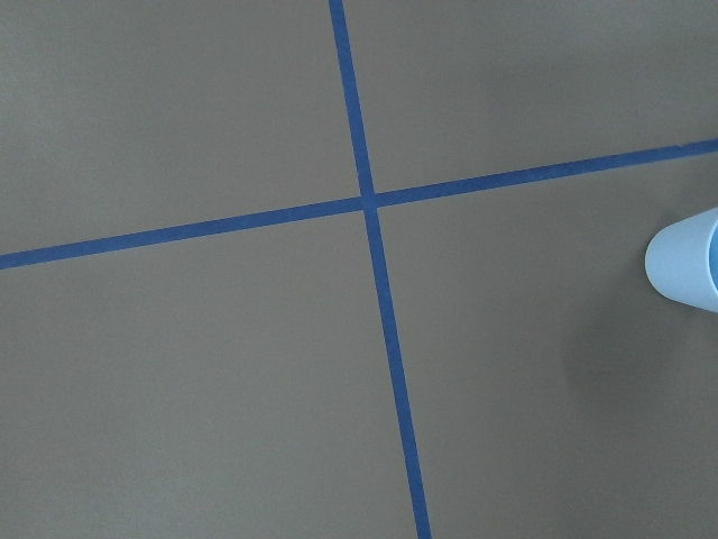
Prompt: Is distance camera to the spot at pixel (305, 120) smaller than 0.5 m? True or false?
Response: True

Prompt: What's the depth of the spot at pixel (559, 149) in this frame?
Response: 0.384 m

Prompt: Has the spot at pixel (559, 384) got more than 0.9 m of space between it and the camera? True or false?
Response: False

